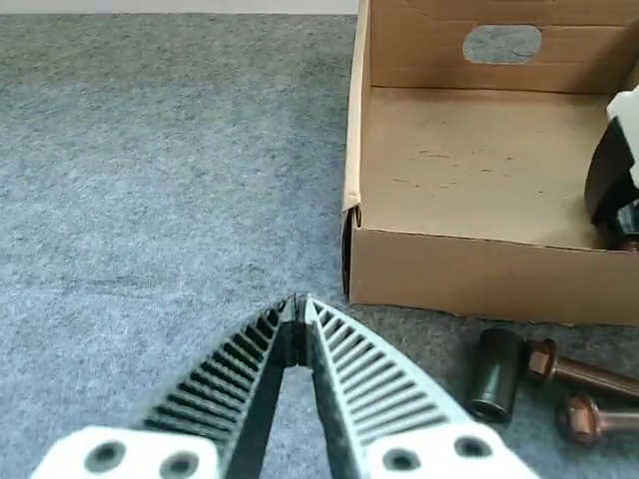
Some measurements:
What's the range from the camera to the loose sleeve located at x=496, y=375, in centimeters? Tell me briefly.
In camera coordinates, the loose sleeve located at x=496, y=375 has a depth of 17.2 centimeters.
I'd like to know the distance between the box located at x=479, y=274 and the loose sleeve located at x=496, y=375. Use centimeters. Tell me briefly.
From the box located at x=479, y=274 to the loose sleeve located at x=496, y=375 it is 3.9 centimeters.
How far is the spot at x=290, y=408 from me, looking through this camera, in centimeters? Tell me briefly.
From where the picture was taken, the spot at x=290, y=408 is about 17.6 centimeters away.
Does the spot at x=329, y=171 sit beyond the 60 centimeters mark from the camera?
no
